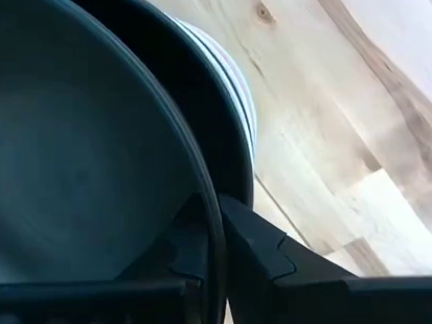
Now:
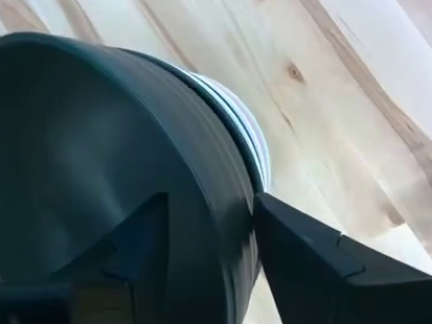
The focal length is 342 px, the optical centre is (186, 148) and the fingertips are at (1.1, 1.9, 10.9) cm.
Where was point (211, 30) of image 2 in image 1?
out of view
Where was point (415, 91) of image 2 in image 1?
[393, 25]
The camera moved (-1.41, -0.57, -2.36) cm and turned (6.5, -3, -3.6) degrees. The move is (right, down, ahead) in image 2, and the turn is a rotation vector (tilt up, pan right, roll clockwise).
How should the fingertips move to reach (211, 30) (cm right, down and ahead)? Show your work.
Same point in image 1: out of view, so can't triangulate
Depth by eye ≈ 30.9 cm
Right of the camera = (x - centre x) × depth / focal length = (211 - 186) × 30.9 / 342 = 2.3 cm
Down from the camera = (y - centre y) × depth / focal length = (30 - 148) × 30.9 / 342 = -10.7 cm
Offset = (right, down, depth) - fingertips = (2.3, -10.7, 30.9) - (1.1, 1.9, 10.9) = (1.2, -12.6, 20.0) cm
Would closing now pinch that exact spot? no
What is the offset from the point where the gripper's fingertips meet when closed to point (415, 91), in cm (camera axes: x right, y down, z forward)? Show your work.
Same point in image 1: (393, 25)
Lens distortion: small, but the point shifts too little to triangulate reliably
Depth by eye ≈ 26.9 cm
Right of the camera ≈ 18.3 cm
Down from the camera ≈ -4.6 cm
Offset = (right, down, depth) - fingertips = (18.3, -4.6, 26.9) - (1.1, 1.9, 10.9) = (17.2, -6.5, 16.0) cm
Would closing now pinch that exact spot? no
